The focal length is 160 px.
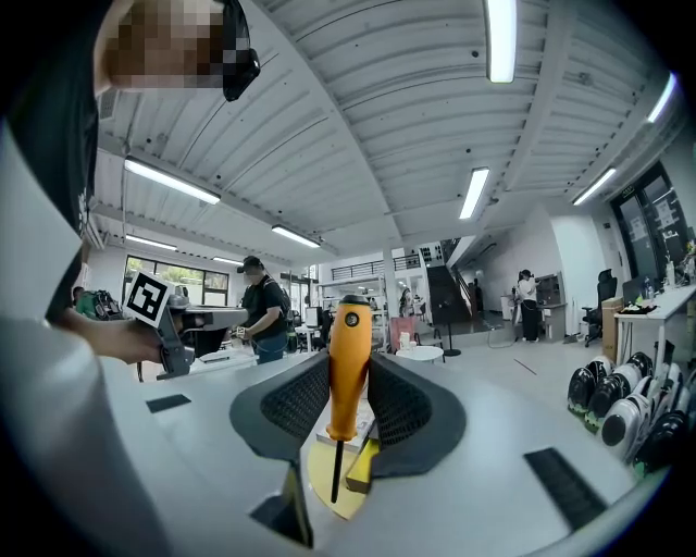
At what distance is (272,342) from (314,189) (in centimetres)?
212.5

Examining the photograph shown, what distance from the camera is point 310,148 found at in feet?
5.184

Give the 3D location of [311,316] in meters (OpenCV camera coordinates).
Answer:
(-0.841, 0.937, 3.628)

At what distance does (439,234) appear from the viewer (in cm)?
385.2

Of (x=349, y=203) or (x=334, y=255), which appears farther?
(x=334, y=255)

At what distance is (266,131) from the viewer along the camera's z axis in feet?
4.147

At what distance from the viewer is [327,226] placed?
11.631 feet

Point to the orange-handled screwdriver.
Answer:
[350,348]

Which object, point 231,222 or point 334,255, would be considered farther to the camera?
point 334,255

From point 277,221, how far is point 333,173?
5.210 ft

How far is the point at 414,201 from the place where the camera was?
2.677 metres

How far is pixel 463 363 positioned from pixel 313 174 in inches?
150.20

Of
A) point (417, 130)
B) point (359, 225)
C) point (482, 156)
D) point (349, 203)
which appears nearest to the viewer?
point (417, 130)

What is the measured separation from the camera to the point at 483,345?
9.692 ft

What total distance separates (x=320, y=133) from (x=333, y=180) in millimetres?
751

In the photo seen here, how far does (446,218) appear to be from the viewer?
3.274 m

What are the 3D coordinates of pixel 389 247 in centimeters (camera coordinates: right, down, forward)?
(110.6, -73.1, 434.8)

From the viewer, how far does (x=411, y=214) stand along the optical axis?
3186 millimetres
